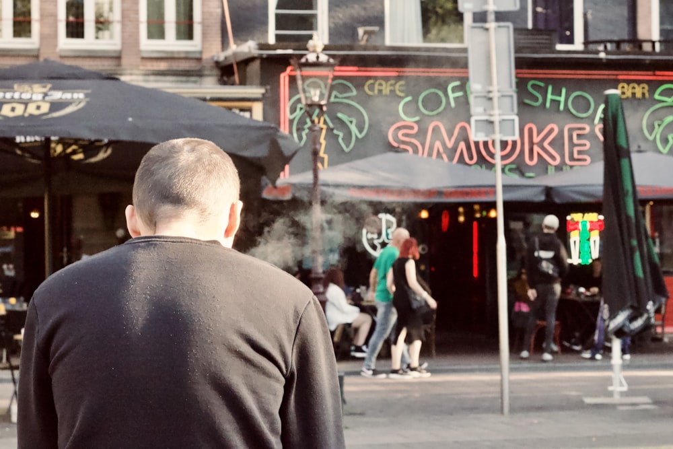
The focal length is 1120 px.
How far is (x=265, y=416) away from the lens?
2.27m

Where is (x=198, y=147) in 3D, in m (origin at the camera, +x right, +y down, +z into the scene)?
(-0.30, -0.17, 2.44)

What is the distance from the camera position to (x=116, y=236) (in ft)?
56.6

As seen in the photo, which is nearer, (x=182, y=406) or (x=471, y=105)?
(x=182, y=406)

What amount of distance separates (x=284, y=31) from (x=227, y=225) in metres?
16.3

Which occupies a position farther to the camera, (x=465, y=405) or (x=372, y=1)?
(x=372, y=1)

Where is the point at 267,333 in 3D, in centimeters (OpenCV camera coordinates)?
(-14, 22, 228)

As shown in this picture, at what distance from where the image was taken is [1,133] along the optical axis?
809 cm

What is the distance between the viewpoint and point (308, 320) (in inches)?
92.0

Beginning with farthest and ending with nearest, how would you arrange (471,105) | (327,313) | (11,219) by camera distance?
(11,219), (327,313), (471,105)

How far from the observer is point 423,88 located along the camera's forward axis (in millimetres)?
18156

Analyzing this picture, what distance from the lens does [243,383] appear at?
88.4 inches

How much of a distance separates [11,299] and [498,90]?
612 cm

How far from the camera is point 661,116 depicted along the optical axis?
18906 millimetres

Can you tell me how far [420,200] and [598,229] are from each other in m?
4.22

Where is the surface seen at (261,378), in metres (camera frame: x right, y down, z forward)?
(-0.15, 0.31, 2.26)

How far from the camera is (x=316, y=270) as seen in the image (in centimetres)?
1202

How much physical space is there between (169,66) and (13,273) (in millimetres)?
4177

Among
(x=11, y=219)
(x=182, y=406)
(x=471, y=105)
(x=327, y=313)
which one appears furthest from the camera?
(x=11, y=219)

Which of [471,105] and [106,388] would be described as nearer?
[106,388]

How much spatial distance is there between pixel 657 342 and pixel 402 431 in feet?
28.9

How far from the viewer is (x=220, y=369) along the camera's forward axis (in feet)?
7.32

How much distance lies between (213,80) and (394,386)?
25.7 ft
